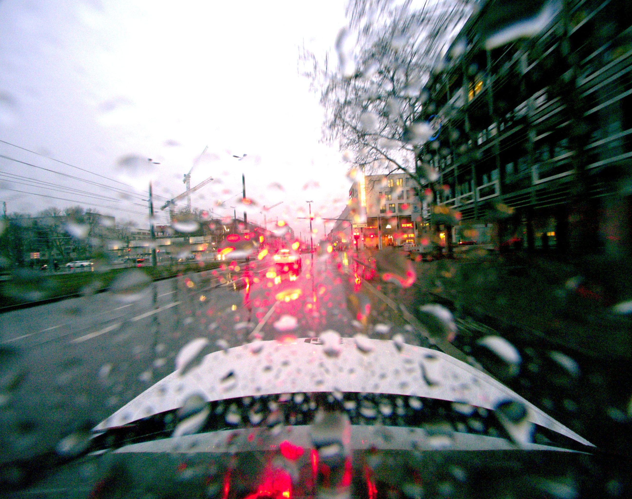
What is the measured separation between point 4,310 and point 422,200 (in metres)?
31.8

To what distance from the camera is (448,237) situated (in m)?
26.2

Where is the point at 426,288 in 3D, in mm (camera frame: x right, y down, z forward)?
(3784, 1428, 8452)

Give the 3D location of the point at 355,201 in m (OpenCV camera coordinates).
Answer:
(4.86, -6.46, 32.88)

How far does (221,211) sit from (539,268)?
3171 cm

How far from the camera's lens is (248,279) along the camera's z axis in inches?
1303

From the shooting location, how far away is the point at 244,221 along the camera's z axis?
32702 mm

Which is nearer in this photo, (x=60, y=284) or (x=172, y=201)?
(x=60, y=284)

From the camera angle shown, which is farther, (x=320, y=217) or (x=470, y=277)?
(x=320, y=217)

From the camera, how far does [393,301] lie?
6.61 meters

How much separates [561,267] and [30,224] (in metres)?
32.0

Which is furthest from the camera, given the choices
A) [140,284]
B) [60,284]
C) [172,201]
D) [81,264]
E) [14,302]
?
[81,264]

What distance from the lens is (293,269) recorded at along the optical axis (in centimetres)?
1859

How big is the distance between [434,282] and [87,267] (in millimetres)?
68351

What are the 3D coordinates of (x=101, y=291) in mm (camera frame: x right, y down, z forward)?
(-8864, 1738, 9590)

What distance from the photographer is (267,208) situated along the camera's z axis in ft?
108

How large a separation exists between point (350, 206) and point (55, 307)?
1152 inches

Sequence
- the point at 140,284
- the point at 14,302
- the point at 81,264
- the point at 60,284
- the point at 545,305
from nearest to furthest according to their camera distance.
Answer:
the point at 545,305 → the point at 14,302 → the point at 140,284 → the point at 60,284 → the point at 81,264

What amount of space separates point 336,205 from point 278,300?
27418mm

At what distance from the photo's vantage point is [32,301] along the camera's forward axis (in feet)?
25.7

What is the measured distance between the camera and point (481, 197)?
18.6 metres

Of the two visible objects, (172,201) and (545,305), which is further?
(172,201)

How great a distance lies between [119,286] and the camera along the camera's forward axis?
11.0m
